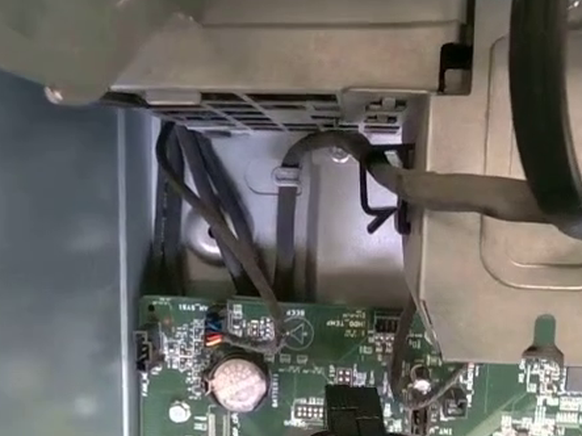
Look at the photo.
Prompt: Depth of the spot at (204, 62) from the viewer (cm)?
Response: The camera is 10.6 cm from the spot at (204, 62).

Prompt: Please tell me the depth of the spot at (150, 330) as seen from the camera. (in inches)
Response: About 7.5 in.

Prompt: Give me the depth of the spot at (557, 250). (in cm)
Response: Its depth is about 9.7 cm.

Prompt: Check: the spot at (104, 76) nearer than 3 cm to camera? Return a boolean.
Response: false

